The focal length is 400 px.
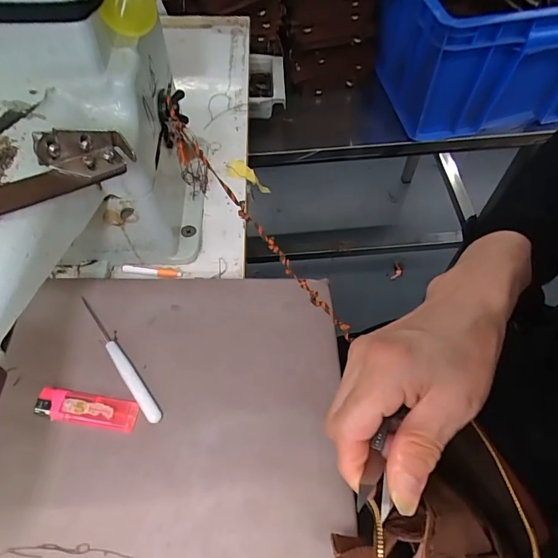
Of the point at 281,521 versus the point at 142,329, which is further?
the point at 142,329

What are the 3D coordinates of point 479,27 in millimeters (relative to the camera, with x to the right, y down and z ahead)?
(295, -369, 587)

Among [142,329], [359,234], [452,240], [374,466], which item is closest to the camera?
[374,466]

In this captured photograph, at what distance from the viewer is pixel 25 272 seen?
9.16 inches

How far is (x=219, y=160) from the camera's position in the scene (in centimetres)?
50.1

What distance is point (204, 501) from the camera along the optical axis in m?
0.29

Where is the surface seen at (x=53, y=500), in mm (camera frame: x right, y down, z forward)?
(-164, 160, 290)

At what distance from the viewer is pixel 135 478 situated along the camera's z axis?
29.8cm

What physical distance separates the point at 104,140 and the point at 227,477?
0.840ft

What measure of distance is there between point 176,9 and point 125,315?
68.1cm

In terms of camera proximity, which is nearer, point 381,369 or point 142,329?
point 381,369

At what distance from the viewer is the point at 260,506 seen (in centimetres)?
29.1

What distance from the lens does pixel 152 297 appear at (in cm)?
37.5

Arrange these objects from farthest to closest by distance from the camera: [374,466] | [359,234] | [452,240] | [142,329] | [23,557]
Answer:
1. [359,234]
2. [452,240]
3. [142,329]
4. [23,557]
5. [374,466]

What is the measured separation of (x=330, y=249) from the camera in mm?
1033

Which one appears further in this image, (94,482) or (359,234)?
(359,234)

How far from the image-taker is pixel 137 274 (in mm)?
405

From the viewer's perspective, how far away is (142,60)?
0.31 metres

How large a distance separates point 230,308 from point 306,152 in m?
0.46

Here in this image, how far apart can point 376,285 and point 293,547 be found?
111.8 centimetres

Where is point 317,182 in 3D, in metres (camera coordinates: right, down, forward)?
(0.142, -0.353, 1.465)

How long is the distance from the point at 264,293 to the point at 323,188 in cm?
119.7

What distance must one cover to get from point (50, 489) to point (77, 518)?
3.0cm
